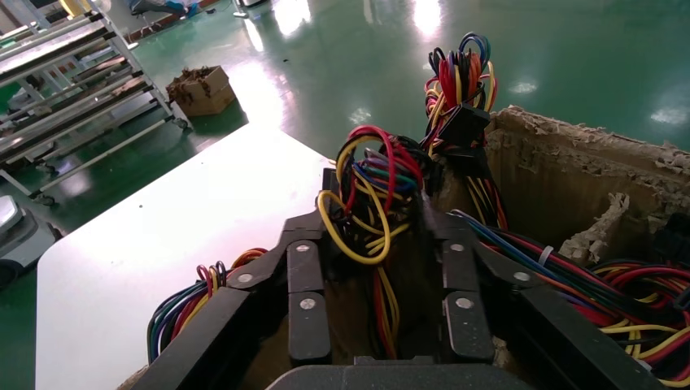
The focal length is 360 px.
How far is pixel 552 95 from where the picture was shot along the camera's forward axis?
1695mm

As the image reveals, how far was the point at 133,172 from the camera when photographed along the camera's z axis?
2.349 m

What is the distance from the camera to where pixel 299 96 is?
8.161 feet

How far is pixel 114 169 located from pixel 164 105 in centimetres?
57.3

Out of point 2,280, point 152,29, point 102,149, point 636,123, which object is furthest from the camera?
point 152,29

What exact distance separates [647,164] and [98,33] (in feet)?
8.650

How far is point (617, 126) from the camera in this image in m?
1.427

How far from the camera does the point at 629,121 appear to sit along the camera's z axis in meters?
1.426

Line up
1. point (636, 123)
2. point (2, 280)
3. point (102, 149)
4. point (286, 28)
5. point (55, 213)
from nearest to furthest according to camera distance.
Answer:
point (636, 123)
point (2, 280)
point (55, 213)
point (102, 149)
point (286, 28)

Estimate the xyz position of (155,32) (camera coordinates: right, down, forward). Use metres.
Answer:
(-3.025, -2.629, 5.556)

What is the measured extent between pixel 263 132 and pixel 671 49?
203.2 centimetres

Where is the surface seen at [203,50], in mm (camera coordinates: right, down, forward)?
(-1624, -1681, 3992)

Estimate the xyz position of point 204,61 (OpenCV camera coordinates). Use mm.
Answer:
(-1485, -1435, 3673)

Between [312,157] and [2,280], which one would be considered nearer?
[312,157]

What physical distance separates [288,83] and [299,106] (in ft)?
1.461

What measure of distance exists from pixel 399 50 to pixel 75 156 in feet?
8.614

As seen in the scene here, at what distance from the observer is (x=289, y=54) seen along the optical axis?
314.0 centimetres

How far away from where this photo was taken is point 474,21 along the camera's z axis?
2.572m

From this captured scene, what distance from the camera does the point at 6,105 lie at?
2727mm

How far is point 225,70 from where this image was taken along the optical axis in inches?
129.78

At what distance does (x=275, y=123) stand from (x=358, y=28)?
57.44 inches

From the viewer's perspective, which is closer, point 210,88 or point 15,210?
point 15,210

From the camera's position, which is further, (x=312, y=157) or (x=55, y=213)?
(x=55, y=213)
